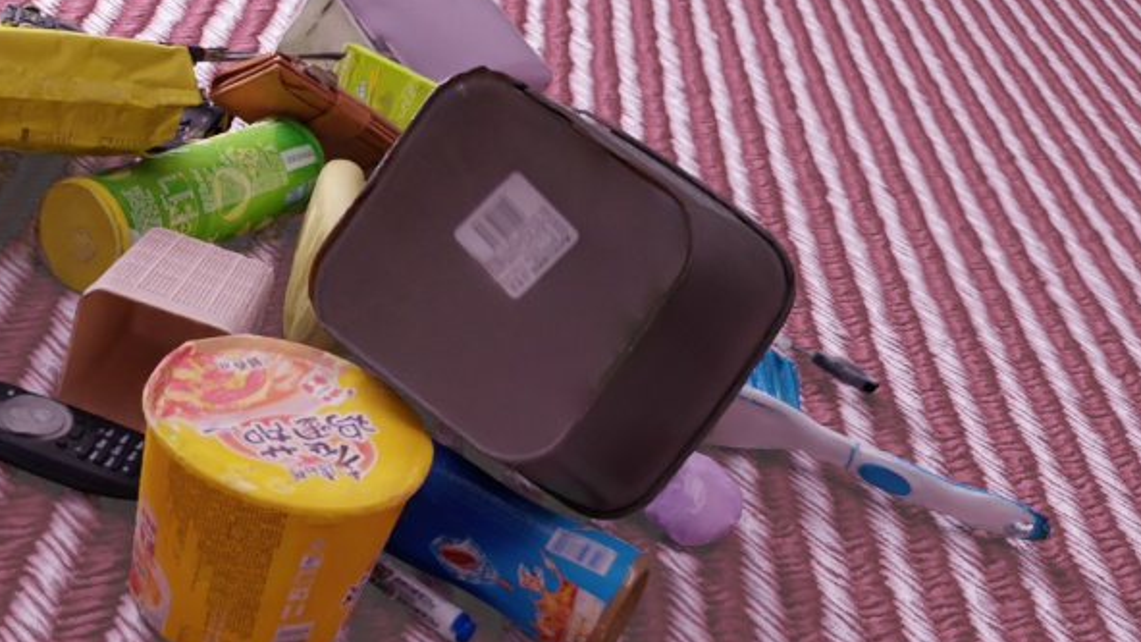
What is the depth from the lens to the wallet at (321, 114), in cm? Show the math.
Edge pixels: (220, 66), (391, 146)
Real size across the view ≈ 13.2 cm
Size in pixels = √((391 - 220)² + (146 - 66)²) = 189 px
Focal length ≈ 1770 px
Depth = focal length · real size / size in pixels = 1770 · 13.2 / 189 = 123.6 cm
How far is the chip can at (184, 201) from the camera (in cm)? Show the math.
Edge pixels: (39, 249), (323, 150)
Real size across the view ≈ 19.3 cm
Size in pixels = √((323 - 39)² + (249 - 150)²) = 301 px
Depth = focal length · real size / size in pixels = 1770 · 19.3 / 301 = 113.5 cm
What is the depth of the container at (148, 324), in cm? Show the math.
Edge pixels: (71, 405), (231, 250)
Real size across the view ≈ 12.2 cm
Size in pixels = √((231 - 71)² + (405 - 250)²) = 223 px
Depth = focal length · real size / size in pixels = 1770 · 12.2 / 223 = 96.8 cm
